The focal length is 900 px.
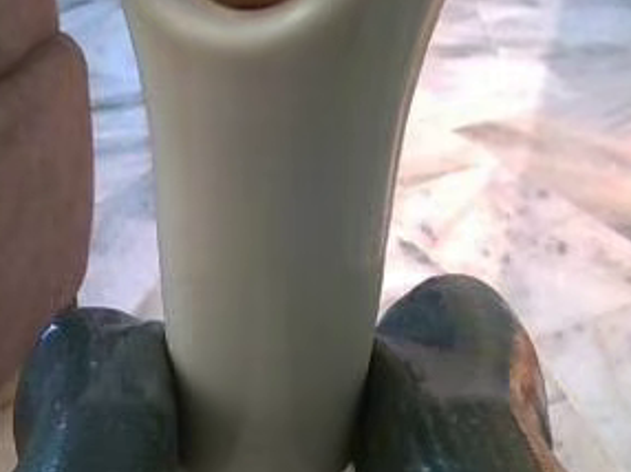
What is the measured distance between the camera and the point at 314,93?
0.07m

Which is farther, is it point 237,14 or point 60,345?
point 60,345

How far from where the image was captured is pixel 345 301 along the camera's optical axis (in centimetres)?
8.0

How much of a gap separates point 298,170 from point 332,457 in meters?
0.04

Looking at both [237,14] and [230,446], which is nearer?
[237,14]

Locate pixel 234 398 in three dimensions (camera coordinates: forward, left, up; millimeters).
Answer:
(85, 8, -16)

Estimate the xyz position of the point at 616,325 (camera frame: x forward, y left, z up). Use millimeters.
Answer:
(1364, -435, -133)

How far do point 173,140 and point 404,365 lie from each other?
1.19 inches

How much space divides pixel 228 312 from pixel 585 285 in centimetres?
143.4

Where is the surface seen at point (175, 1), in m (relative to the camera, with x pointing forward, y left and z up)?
(0.065, 0.010, 0.017)

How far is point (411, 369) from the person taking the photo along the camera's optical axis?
0.273ft

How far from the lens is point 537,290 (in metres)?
1.44

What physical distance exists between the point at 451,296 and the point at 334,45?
0.05 m

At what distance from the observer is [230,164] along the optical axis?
7.2 centimetres

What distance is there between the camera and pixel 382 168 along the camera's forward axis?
7.6cm

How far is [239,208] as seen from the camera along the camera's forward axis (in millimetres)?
75

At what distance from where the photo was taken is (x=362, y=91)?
68mm

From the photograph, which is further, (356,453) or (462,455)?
(356,453)

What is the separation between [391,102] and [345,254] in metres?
0.01

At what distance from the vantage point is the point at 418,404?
0.08 metres

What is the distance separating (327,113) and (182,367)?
3.2 centimetres
